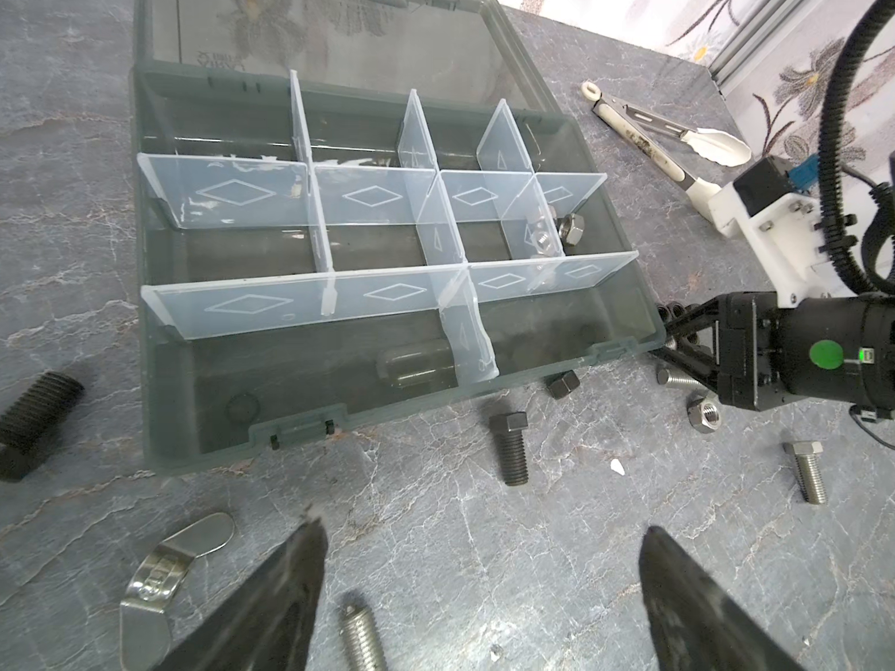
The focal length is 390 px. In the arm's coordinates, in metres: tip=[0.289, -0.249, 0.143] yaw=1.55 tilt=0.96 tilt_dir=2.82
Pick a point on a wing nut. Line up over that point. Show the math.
Wing nut: pixel (163, 578)
Where the gripper would land: (378, 528)
Gap right in the picture: about -0.088 m
Gap up in the picture: about -0.015 m
Picture right, in the arm's axes = (cos(yaw), sin(yaw)) = (cos(1.55), sin(1.55)) = (0.021, 1.000)
Picture up, in the arm's axes = (-sin(yaw), cos(yaw)) = (-1.000, 0.021)
Move = gap right * picture right + gap up * picture up = -0.088 * (0.021, 1.000) + (-0.015) * (-1.000, 0.021) = (0.013, -0.088) m
Goal = tip + move = (0.289, -0.249) + (0.013, -0.088) = (0.302, -0.337) m
Distance to move = sqrt(0.013^2 + (-0.088)^2) = 0.089 m
Lined up before the move (within 0.02 m)? 0.089 >= 0.02, so no
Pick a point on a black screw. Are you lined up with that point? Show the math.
Black screw: pixel (509, 448)
Where the gripper would land: (378, 528)
Gap right in the picture: about 0.072 m
Gap up in the picture: about 0.042 m
Picture right, in the arm's axes = (cos(yaw), sin(yaw)) = (cos(1.55), sin(1.55)) = (0.021, 1.000)
Picture up, in the arm's axes = (-sin(yaw), cos(yaw)) = (-1.000, 0.021)
Move = gap right * picture right + gap up * picture up = 0.072 * (0.021, 1.000) + 0.042 * (-1.000, 0.021) = (-0.040, 0.073) m
Goal = tip + move = (0.289, -0.249) + (-0.040, 0.073) = (0.249, -0.176) m
Distance to move = sqrt((-0.040)^2 + 0.073^2) = 0.083 m
Lined up (within 0.02 m)? 0.083 >= 0.02, so no
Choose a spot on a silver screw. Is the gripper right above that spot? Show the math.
Silver screw: pixel (362, 638)
Where the gripper would land: (378, 528)
Gap right in the picture: about -0.005 m
Gap up in the picture: about -0.042 m
Picture right, in the arm's axes = (cos(yaw), sin(yaw)) = (cos(1.55), sin(1.55)) = (0.021, 1.000)
Picture up, in the arm's axes = (-sin(yaw), cos(yaw)) = (-1.000, 0.021)
Move = gap right * picture right + gap up * picture up = -0.005 * (0.021, 1.000) + (-0.042) * (-1.000, 0.021) = (0.042, -0.006) m
Goal = tip + move = (0.289, -0.249) + (0.042, -0.006) = (0.331, -0.255) m
Distance to move = sqrt(0.042^2 + (-0.006)^2) = 0.042 m
Lined up (within 0.02 m)? 0.042 >= 0.02, so no
